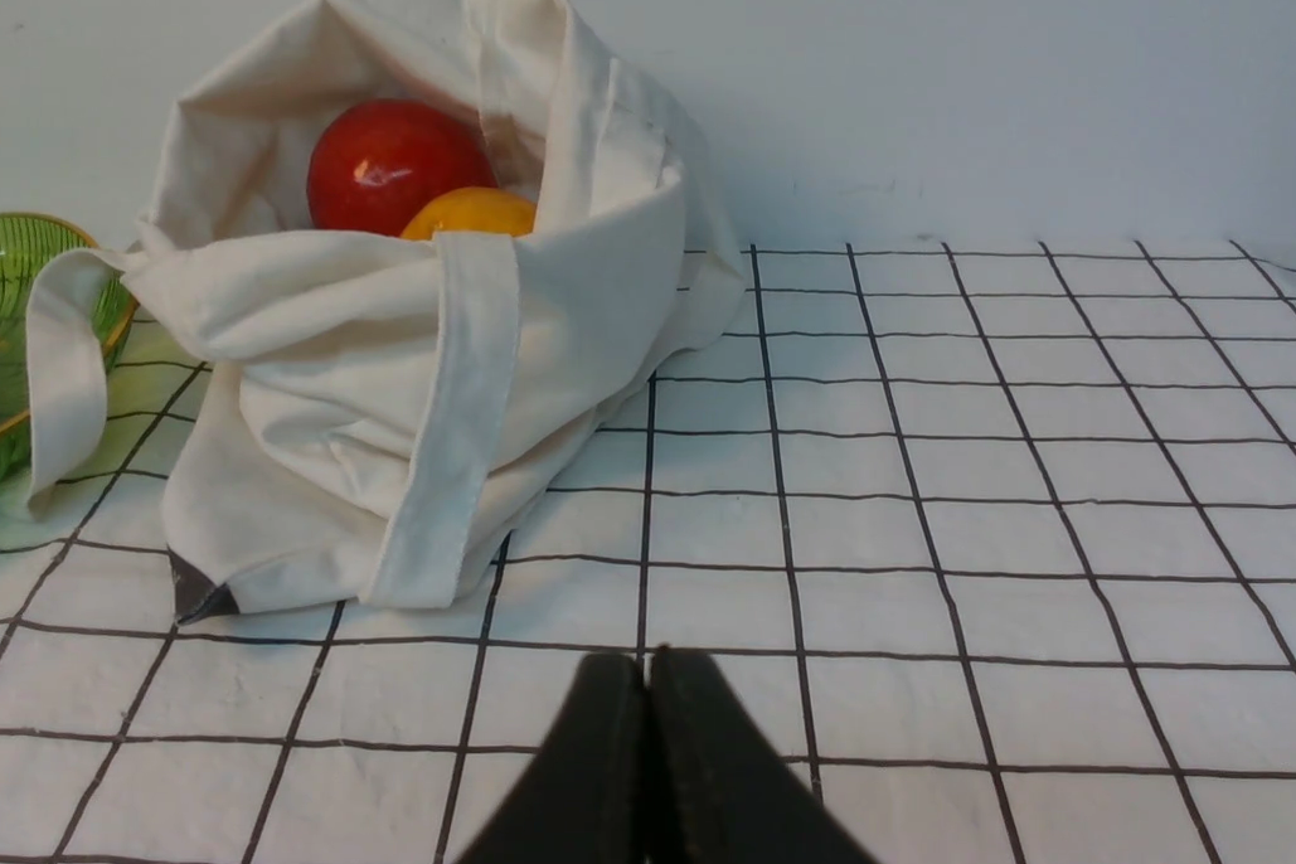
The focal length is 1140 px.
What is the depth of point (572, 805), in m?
0.080
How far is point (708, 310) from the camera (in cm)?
52.1
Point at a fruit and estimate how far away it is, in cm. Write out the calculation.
Position in the image: (470, 214)
Edge pixels: (416, 214), (536, 210)
Apparent size = sqrt((536 - 416)**2 + (214 - 210)**2) = 120 px
True size ~ 4.9 cm
Depth = focal length * true size / apparent size = 1140 * 4.9 / 120 = 46.5 cm
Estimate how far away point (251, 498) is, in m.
0.383
